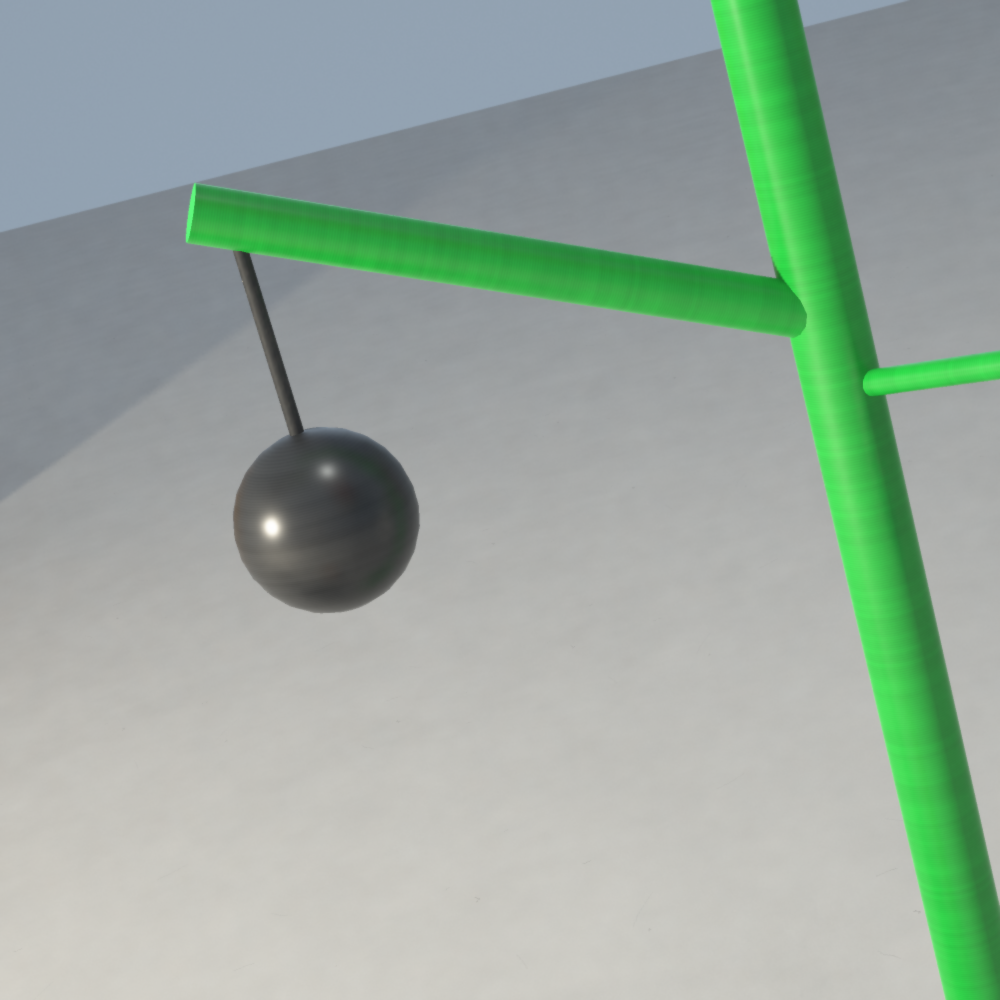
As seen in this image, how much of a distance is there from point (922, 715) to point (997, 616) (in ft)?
2.148

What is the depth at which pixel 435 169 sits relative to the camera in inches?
151.26

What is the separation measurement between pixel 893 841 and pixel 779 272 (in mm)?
505

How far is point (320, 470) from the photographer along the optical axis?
1.484ft

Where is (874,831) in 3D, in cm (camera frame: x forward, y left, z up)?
(94.0, -17.2, -15.2)

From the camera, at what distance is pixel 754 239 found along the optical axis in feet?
7.738

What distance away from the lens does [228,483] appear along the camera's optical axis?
1917 millimetres

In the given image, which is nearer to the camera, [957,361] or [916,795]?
[957,361]

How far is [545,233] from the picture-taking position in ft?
9.177

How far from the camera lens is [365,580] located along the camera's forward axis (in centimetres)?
45.7

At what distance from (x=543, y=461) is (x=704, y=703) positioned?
0.587m

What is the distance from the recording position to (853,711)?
1.069 metres

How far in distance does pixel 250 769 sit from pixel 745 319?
0.796m

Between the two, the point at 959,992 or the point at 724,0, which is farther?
the point at 959,992

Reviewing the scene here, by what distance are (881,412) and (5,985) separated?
2.277ft

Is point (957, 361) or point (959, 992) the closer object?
point (957, 361)

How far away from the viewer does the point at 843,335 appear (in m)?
0.478

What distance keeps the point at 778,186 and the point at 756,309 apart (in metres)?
0.029

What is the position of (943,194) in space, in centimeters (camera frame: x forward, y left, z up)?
(231.2, -50.1, 34.5)

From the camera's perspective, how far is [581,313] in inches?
87.54

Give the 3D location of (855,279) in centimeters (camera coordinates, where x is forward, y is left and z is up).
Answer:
(47.9, -8.3, 5.2)
